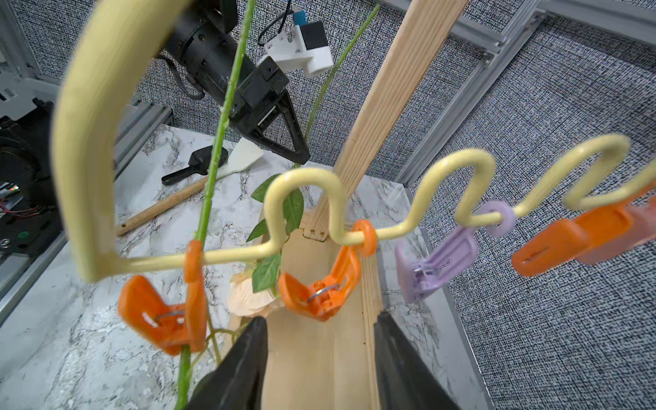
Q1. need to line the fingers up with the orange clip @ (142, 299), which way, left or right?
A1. left

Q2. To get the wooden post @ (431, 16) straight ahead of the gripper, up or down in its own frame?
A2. up

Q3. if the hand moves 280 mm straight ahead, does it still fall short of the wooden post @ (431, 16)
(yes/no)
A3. no

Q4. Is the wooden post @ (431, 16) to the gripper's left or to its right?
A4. right

